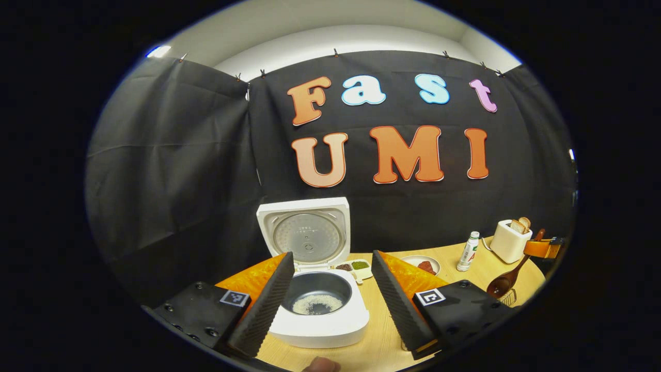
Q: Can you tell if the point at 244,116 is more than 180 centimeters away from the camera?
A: No
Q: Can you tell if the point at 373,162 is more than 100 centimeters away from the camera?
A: No
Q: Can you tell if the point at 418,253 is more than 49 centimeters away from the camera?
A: Yes
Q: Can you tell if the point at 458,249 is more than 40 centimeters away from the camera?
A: Yes
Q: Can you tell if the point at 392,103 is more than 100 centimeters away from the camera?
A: No
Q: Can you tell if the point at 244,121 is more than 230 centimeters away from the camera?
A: No
